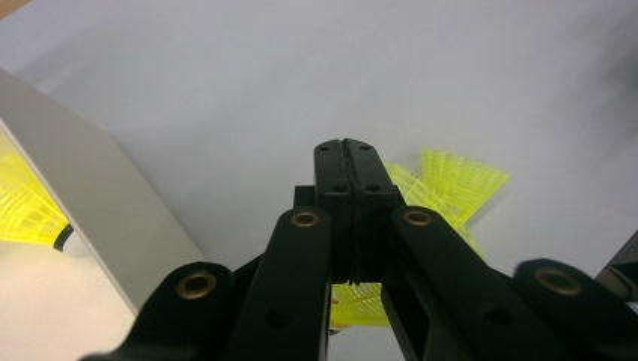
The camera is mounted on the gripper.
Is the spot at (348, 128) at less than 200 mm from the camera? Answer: no
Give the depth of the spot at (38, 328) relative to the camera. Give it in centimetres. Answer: 23.9 cm, roughly.
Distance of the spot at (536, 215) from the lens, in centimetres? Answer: Approximately 27.9 cm.
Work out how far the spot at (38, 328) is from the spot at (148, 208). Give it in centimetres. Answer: Around 13.3 cm.
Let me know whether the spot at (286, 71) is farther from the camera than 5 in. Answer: yes
